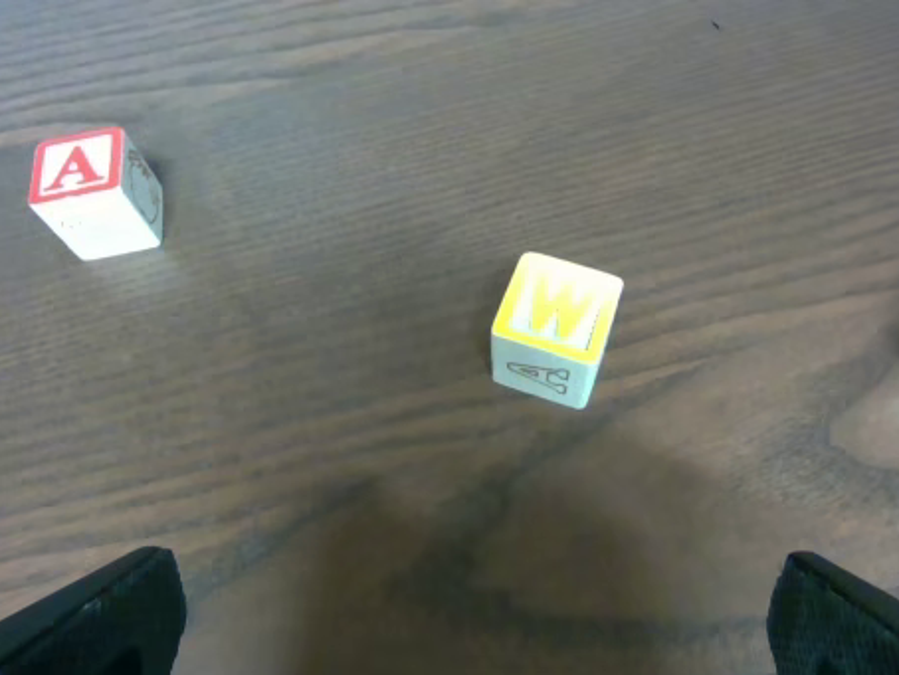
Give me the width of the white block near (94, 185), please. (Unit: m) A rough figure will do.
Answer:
Best guess: 0.04 m.
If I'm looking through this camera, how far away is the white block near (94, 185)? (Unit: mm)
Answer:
Estimated at 207 mm.
